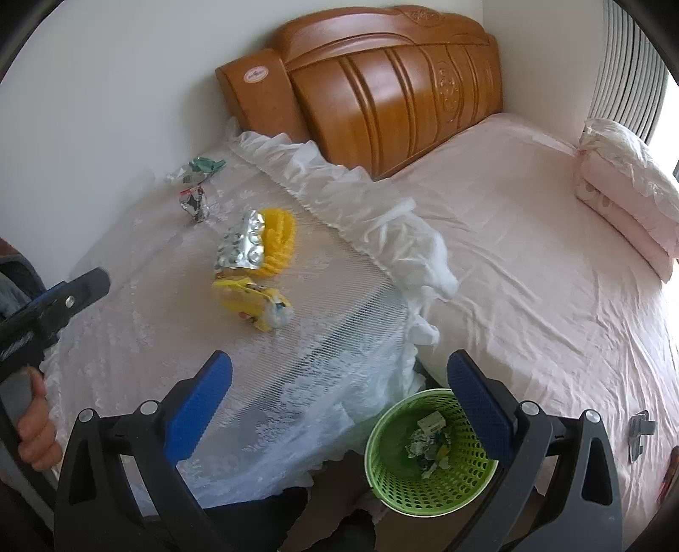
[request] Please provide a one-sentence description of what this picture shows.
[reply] A gripper is held in a bedroom near a lace-covered surface with crumpled wrappers on it, beside a pink-sheeted bed with a wooden headboard and a green basket on the floor.
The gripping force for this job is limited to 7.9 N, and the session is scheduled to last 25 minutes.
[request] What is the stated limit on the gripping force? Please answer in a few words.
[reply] 7.9 N
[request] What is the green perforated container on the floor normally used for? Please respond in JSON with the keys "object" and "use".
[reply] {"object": "green perforated basket", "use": "holding waste or other small items"}
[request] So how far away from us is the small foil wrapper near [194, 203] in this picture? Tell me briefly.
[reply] Depth: 35.0 cm.
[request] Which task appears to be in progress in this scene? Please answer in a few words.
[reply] Clearing litter into a basket
